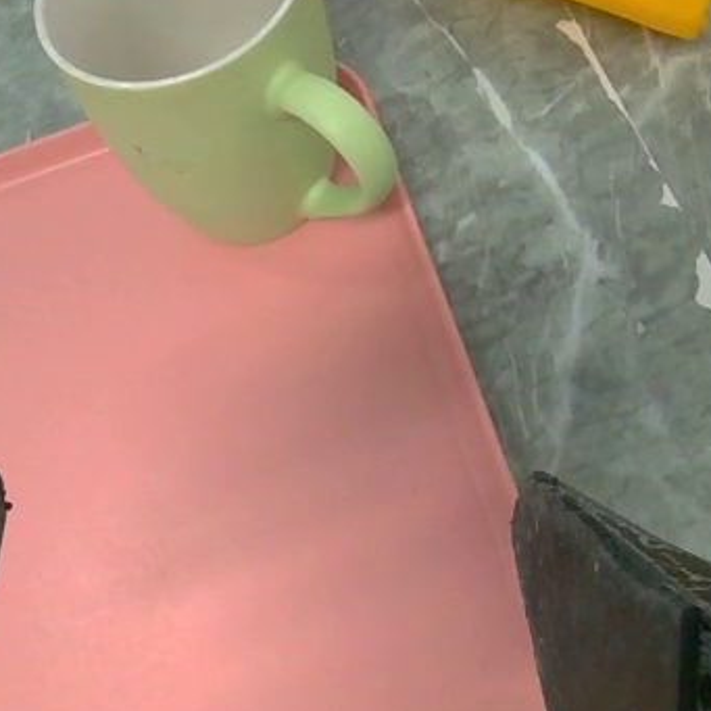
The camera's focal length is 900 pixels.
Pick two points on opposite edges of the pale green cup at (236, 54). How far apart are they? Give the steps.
True size ~ 7.3 cm
Edge pixels: (86, 113), (327, 19)
Size in the image = sqrt((327 - 86)**2 + (113 - 19)**2) = 259 px
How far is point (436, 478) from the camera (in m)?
0.283
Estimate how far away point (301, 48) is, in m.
0.249
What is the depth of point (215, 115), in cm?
25.0
